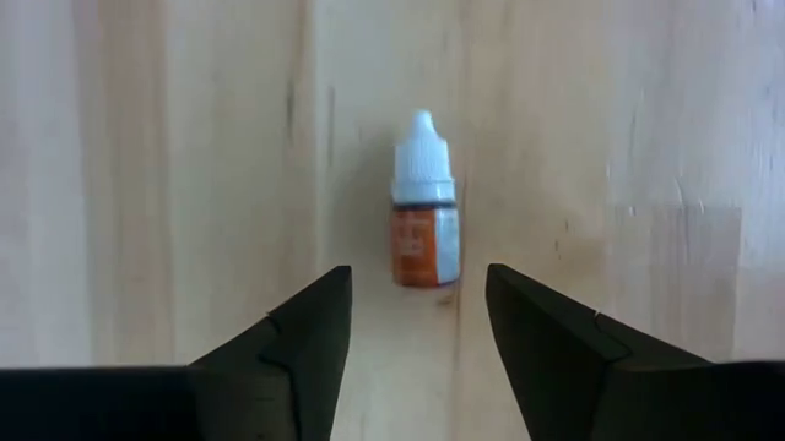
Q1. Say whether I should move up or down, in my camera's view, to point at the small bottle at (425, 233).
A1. up

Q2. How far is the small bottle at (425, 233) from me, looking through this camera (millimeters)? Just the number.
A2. 104

